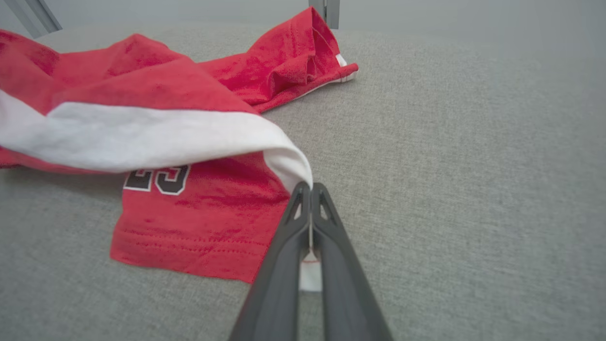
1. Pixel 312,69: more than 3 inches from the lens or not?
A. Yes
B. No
A. Yes
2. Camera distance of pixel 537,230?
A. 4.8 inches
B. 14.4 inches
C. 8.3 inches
A. 4.8 inches
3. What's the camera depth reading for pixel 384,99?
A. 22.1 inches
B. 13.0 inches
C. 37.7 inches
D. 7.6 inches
D. 7.6 inches
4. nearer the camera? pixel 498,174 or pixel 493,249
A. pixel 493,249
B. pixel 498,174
A. pixel 493,249
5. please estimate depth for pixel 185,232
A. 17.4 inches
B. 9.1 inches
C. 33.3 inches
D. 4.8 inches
D. 4.8 inches
